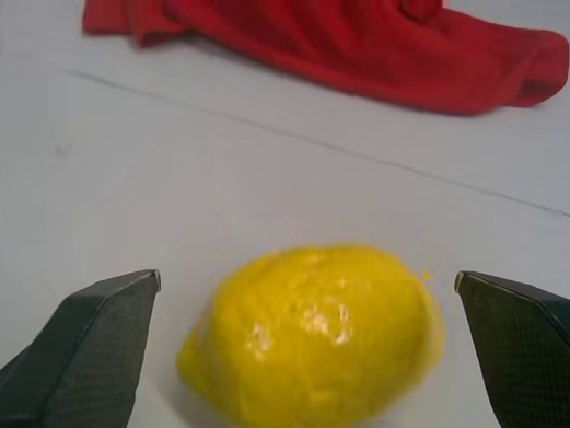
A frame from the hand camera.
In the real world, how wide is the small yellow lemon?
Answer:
2.5 in.
